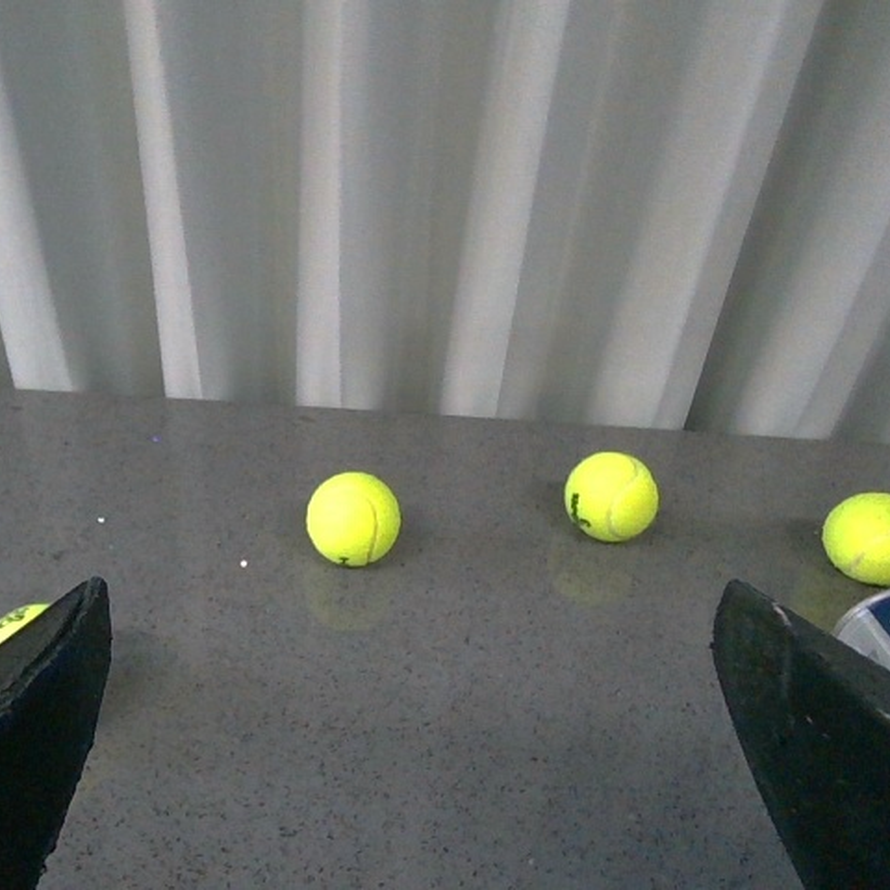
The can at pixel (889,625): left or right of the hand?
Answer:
Right.
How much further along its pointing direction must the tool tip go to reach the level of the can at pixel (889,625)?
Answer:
0.166 m.
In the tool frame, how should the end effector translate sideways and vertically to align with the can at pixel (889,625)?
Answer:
Right: 0.235 m and down: 0.158 m.
